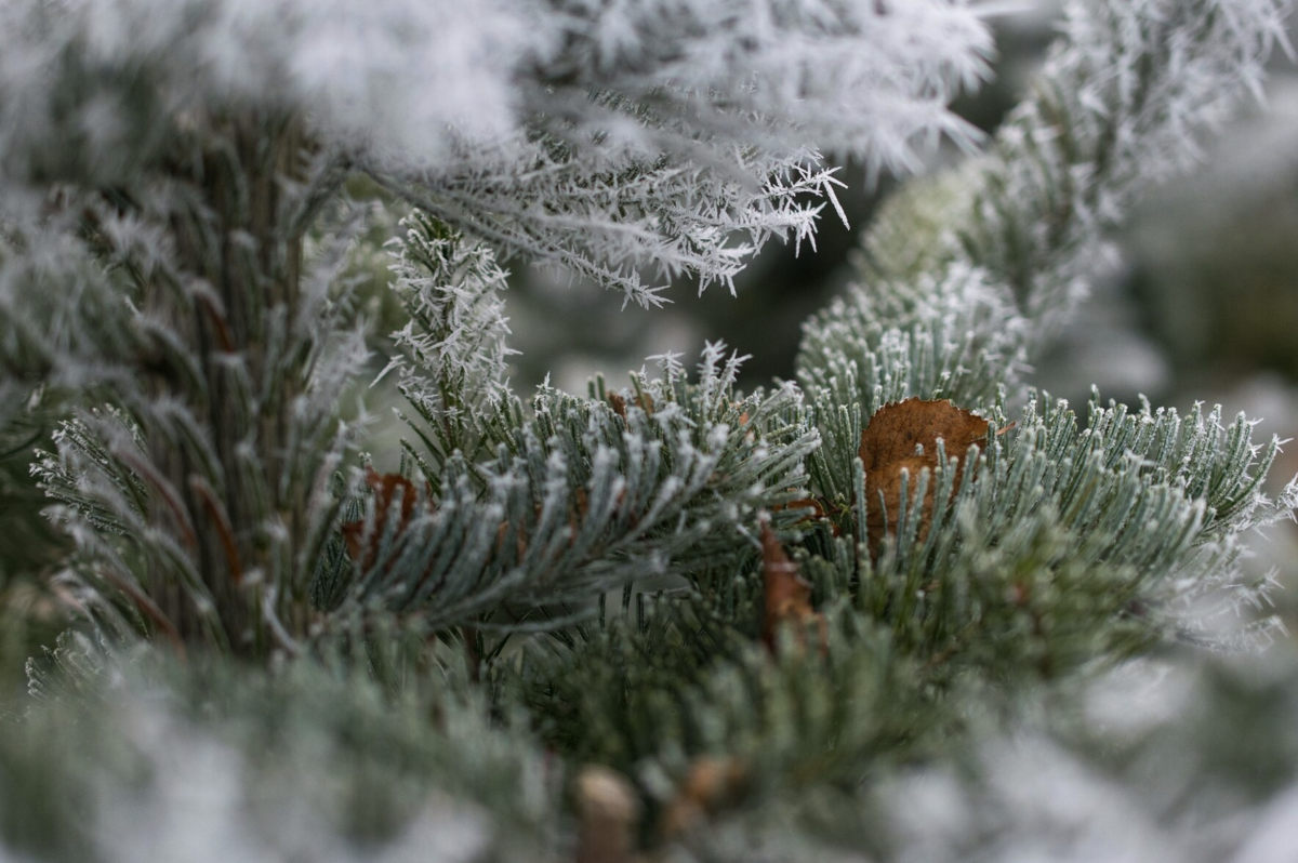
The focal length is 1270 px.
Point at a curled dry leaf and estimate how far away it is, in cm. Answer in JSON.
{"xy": [911, 455], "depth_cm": 27.5}
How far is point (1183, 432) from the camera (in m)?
0.29
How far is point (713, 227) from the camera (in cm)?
27.7
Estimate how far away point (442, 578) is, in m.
0.25
